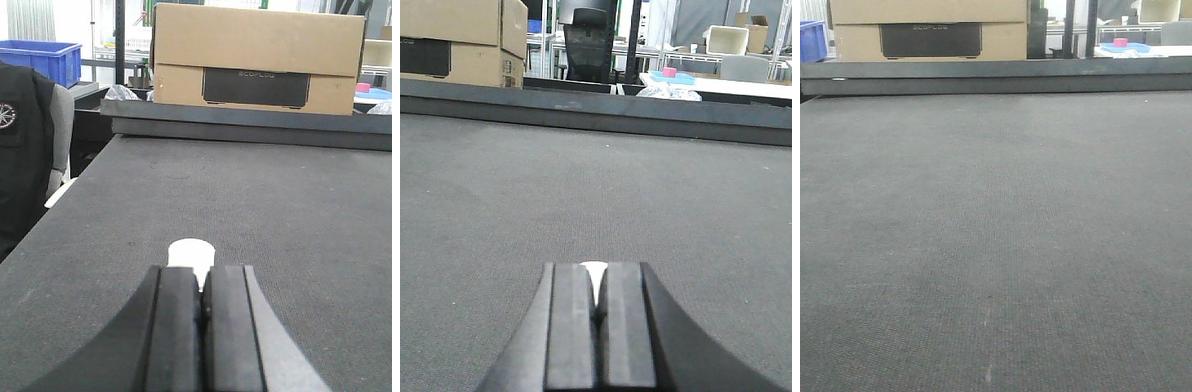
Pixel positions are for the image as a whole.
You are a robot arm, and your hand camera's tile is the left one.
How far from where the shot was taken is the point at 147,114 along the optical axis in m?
0.876

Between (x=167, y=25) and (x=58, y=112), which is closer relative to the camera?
(x=167, y=25)

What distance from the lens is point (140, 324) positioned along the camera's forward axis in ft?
0.279

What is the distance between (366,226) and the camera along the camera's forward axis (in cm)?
54.0

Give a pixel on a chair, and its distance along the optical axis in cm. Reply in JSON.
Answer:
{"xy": [0, 155], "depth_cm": 98.2}

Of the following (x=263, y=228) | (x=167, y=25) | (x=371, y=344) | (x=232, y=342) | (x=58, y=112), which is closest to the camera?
(x=232, y=342)

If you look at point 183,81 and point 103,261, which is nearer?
point 103,261

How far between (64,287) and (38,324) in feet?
0.169

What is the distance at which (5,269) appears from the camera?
1.337ft

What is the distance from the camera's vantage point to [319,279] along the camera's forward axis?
1.355 ft

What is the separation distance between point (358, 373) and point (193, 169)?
1.563 feet

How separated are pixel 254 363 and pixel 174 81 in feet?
2.796

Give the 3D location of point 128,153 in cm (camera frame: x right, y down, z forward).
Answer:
(-13.8, -8.7, 81.3)

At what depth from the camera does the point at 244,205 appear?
1.911 ft

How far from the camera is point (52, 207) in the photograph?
21.86 inches

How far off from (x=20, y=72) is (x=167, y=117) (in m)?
0.427

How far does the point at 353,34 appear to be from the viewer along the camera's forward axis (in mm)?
870

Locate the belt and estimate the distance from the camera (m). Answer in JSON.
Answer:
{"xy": [310, 212], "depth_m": 0.571}

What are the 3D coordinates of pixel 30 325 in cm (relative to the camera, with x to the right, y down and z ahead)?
(-13.5, 10.5, 33.4)
